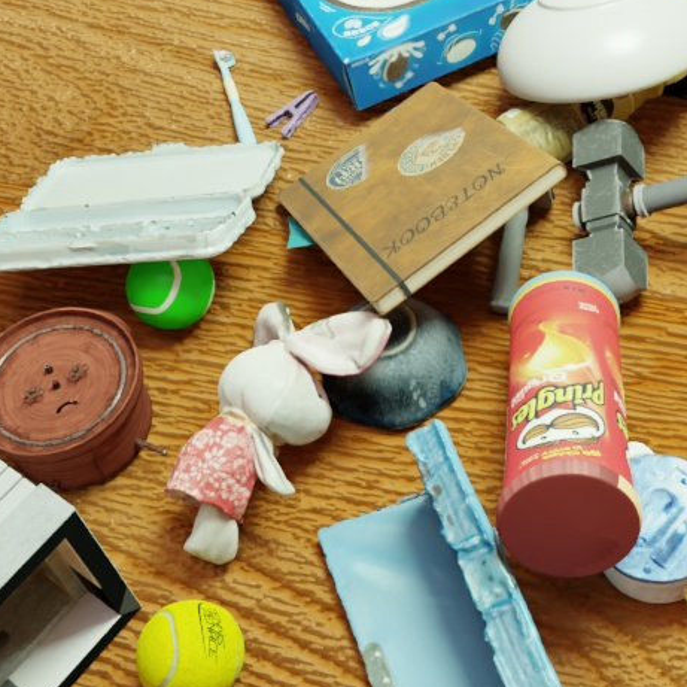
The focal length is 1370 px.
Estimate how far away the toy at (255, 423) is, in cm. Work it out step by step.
Opposite edges: (354, 310), (197, 557)
Physical span parallel to the image plane ~ 20.0 cm
Span in pixels = sqrt((354 - 197)**2 + (557 - 310)**2) = 293 px
Depth = focal length * physical span / span in pixels = 1370 * 20.0 / 293 = 93.5 cm
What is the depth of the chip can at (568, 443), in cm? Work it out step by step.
Opposite edges: (570, 271), (568, 578)
Physical span parallel to the image plane ~ 20.0 cm
Span in pixels = sqrt((570 - 568)**2 + (578 - 271)**2) = 307 px
Depth = focal length * physical span / span in pixels = 1370 * 20.0 / 307 = 89.3 cm
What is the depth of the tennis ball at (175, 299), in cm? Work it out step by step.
Opposite edges: (126, 293), (214, 293)
Physical span parallel to the image plane ~ 6.6 cm
Span in pixels = 214 - 126 = 88 px
Depth = focal length * physical span / span in pixels = 1370 * 6.6 / 88 = 102.8 cm
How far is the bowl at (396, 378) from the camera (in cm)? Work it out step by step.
Opposite edges: (450, 319), (349, 421)
Physical span parallel to the image plane ~ 10.4 cm
Span in pixels = sqrt((450 - 349)**2 + (421 - 319)**2) = 144 px
Depth = focal length * physical span / span in pixels = 1370 * 10.4 / 144 = 98.9 cm
